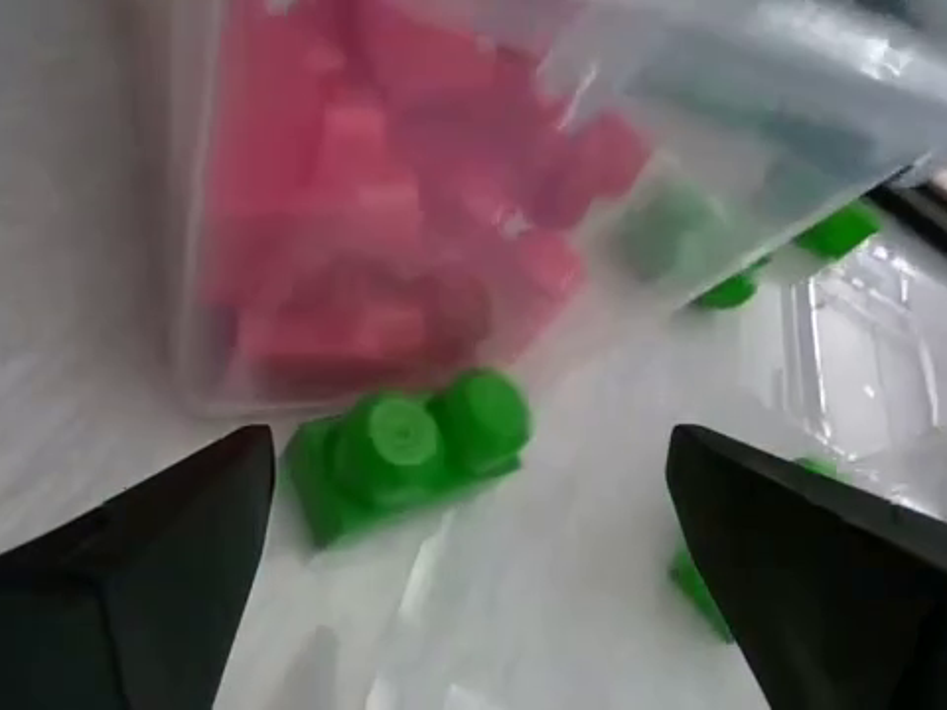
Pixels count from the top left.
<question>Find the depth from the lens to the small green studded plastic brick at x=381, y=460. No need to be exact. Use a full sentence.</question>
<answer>The depth of the small green studded plastic brick at x=381, y=460 is 0.15m.</answer>
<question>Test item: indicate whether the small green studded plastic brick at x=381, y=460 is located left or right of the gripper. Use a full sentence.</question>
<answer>Relative to my fingers, the small green studded plastic brick at x=381, y=460 is on my left.</answer>
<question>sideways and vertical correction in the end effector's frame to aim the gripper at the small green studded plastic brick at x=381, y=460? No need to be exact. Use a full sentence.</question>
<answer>To line the gripper up with the small green studded plastic brick at x=381, y=460 in its own frame, it should move 0.02m to the left and 0.02m down.</answer>
